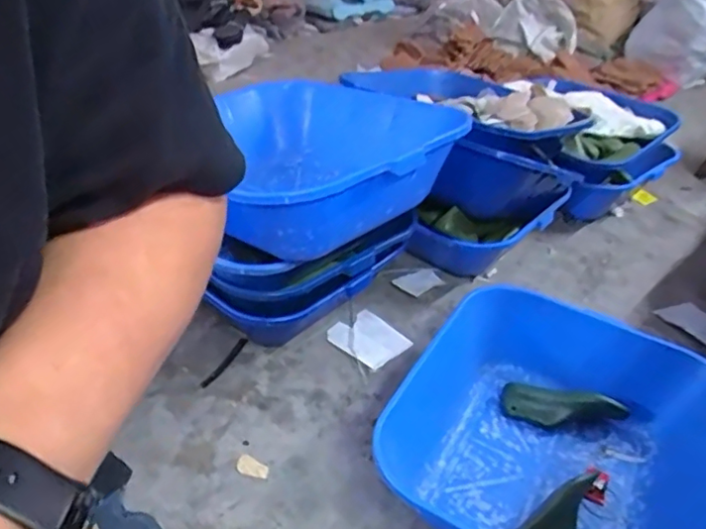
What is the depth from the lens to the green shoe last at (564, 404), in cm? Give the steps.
Edge pixels: (499, 397), (629, 414)
Physical size parallel to the image plane: about 25.7 cm
Apparent size = sqrt((629 - 499)^2 + (414 - 397)^2) = 131 px
Focal length: about 590 px
Depth = focal length * physical size / apparent size = 590 * 25.7 / 131 = 115.7 cm
